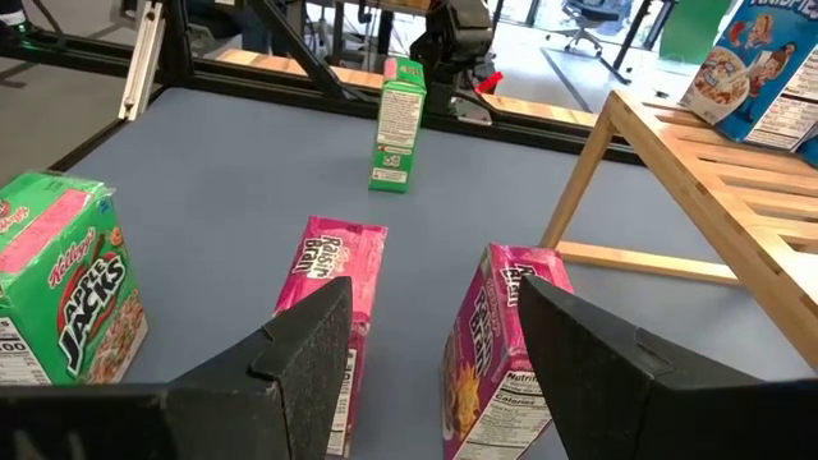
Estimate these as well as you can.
is the blue cereal box at (750, 93) left of the jaws
Return a boolean.
False
Determine if the pink Raisin Bran box at (495, 410) is positioned left of the end effector. Return a boolean.
False
how much further forward from fingertips to the pink Raisin Bran box at (495, 410)
Around 59 millimetres.
